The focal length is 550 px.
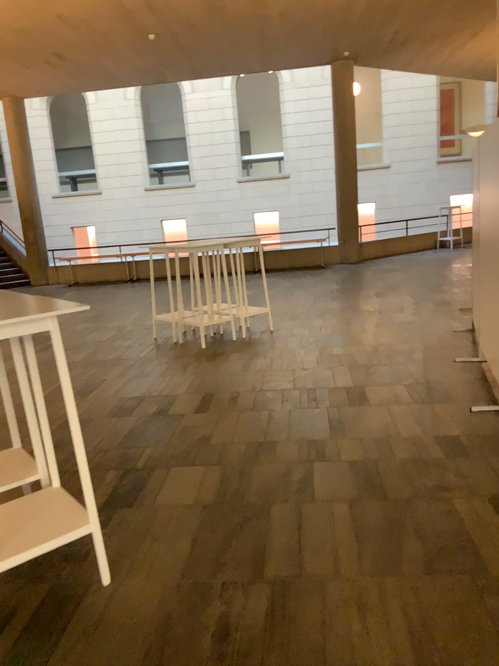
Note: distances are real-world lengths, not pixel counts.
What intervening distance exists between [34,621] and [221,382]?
2.94 meters

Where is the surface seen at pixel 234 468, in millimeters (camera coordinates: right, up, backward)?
(-86, -844, -3270)

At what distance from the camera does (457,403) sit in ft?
13.0

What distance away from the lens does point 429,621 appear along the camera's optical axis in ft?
6.41

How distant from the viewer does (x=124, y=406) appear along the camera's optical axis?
4512mm

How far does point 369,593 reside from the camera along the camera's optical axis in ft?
6.97

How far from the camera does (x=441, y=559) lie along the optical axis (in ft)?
7.52

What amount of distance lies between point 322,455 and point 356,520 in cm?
74

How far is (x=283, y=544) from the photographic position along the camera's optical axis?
2.48 meters

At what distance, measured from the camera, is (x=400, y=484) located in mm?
2932

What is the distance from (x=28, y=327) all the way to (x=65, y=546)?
120 centimetres

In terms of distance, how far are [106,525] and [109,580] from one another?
44cm

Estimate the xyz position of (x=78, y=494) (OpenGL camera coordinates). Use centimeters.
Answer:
(-84, -84, -274)

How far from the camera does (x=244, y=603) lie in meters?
2.12

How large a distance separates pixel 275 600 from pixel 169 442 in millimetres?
1752

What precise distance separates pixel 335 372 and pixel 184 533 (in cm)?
263

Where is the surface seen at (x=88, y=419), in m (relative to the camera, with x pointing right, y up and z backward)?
(-1.24, -0.72, -4.28)

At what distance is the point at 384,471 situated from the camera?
3.09m
